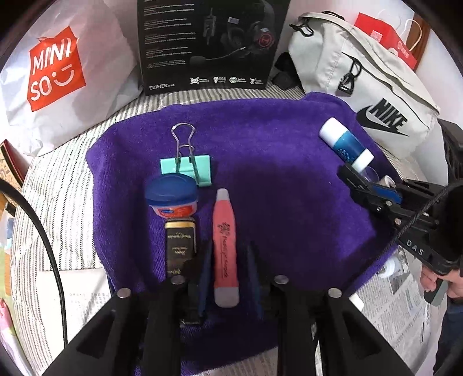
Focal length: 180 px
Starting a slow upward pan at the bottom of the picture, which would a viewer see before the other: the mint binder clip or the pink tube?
the pink tube
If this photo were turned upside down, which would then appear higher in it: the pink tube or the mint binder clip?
the pink tube
